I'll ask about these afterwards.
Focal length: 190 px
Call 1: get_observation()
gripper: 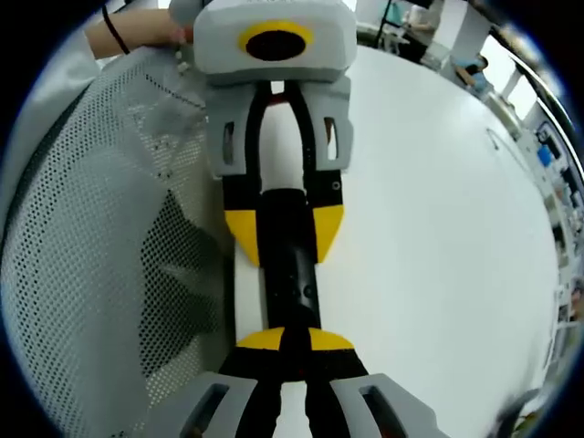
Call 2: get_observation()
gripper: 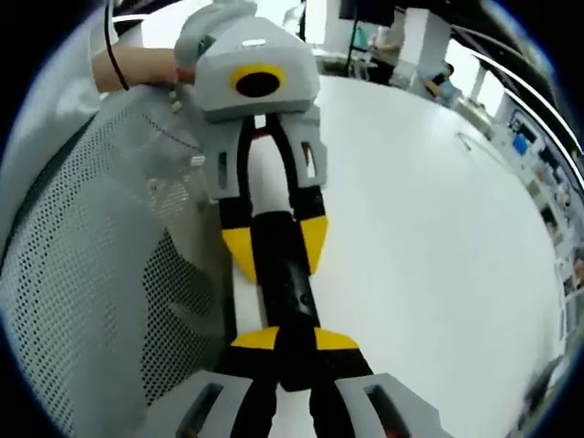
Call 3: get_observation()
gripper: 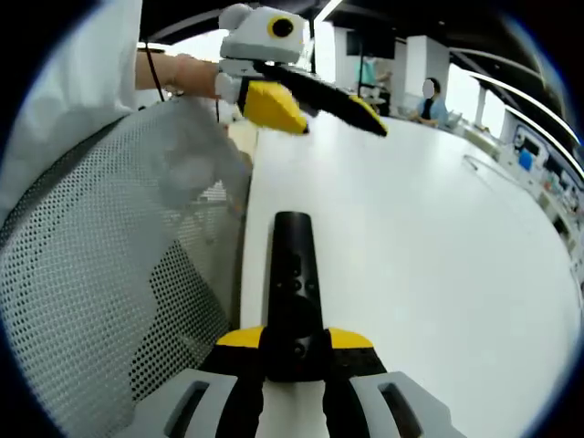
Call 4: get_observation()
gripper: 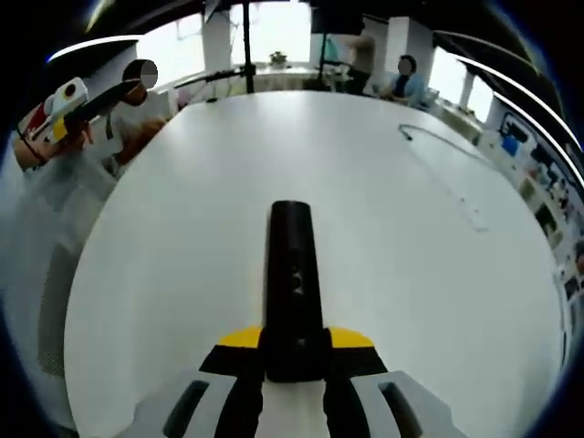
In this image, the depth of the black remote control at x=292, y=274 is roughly 0.129 meters.
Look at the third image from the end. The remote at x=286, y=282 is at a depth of 0.140 meters.
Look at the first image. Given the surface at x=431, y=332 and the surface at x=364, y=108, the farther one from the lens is the surface at x=364, y=108.
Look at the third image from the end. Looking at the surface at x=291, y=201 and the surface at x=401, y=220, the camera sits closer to the surface at x=291, y=201.
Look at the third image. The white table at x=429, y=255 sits 0.165 meters from the camera.
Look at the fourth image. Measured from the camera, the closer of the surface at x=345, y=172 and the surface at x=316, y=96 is the surface at x=345, y=172.
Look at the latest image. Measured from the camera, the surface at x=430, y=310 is 0.134 meters away.
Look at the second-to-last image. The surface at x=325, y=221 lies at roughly 0.204 meters from the camera.
